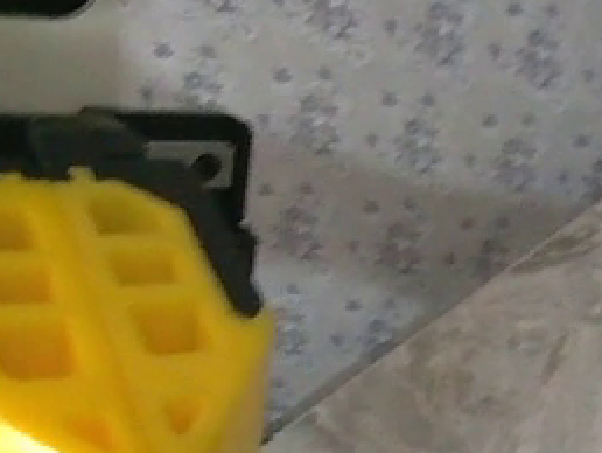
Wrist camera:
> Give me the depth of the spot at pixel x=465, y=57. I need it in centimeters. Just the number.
70.4
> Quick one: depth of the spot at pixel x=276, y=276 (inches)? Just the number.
28.9
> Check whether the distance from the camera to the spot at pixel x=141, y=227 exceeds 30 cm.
No
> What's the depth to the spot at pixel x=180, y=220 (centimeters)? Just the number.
14.5
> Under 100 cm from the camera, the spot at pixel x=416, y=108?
Yes
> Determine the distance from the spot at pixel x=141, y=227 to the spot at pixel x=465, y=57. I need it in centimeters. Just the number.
59.5
